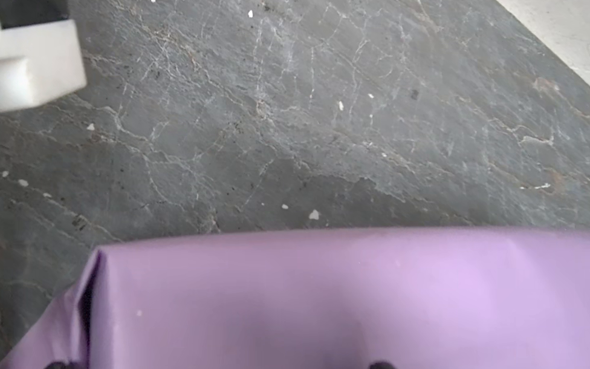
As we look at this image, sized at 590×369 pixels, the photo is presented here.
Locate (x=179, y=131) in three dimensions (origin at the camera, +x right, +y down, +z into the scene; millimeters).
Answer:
(-55, -23, 182)

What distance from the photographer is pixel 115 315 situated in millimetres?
83

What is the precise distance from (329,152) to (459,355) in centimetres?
12.0

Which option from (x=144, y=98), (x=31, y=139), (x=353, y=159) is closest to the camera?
(x=31, y=139)

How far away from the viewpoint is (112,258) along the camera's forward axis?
0.087 metres

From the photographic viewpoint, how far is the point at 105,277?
8.5 centimetres

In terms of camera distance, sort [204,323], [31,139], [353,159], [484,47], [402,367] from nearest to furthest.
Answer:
[204,323]
[402,367]
[31,139]
[353,159]
[484,47]

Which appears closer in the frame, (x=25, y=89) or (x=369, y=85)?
(x=25, y=89)

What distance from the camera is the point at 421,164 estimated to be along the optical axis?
26.0 centimetres

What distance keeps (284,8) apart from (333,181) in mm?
107

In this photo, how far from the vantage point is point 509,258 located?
14.8 cm

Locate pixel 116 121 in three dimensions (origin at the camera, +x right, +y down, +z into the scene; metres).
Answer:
(-0.079, -0.026, 0.168)

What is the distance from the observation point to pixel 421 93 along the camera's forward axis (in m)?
0.286

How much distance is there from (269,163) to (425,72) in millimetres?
151

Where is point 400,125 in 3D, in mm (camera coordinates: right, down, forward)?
(61, -35, 263)

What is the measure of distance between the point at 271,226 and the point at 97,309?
4.42 inches

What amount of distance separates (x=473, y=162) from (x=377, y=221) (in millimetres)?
97

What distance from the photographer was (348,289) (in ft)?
0.375

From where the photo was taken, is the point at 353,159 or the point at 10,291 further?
the point at 353,159

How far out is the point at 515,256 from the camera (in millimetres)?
150

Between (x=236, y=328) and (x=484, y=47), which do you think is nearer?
(x=236, y=328)

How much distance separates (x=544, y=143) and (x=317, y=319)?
298mm

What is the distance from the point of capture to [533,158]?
0.324 metres
